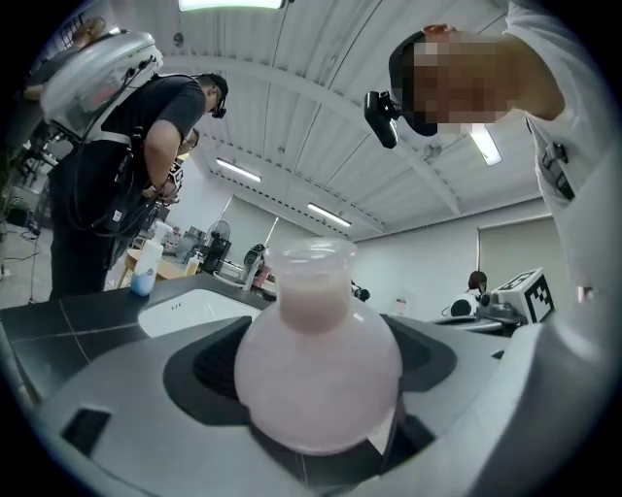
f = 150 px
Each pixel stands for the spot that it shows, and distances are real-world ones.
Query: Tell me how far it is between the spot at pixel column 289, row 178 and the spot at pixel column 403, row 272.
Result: 316.9 cm
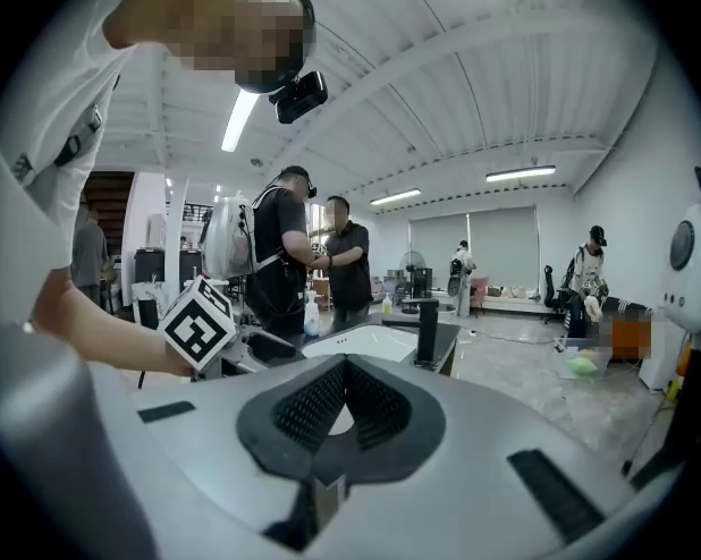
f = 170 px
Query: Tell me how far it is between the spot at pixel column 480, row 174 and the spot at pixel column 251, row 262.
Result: 397.5 cm
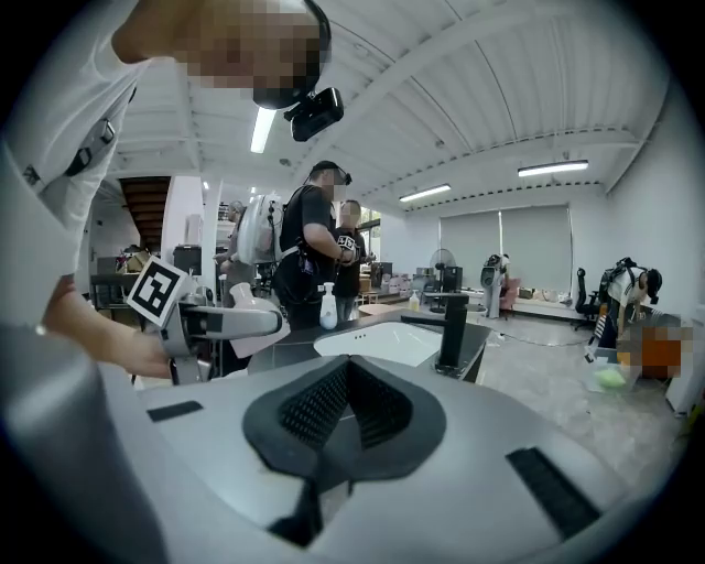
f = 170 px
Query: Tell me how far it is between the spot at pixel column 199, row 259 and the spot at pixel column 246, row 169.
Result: 191.0 cm
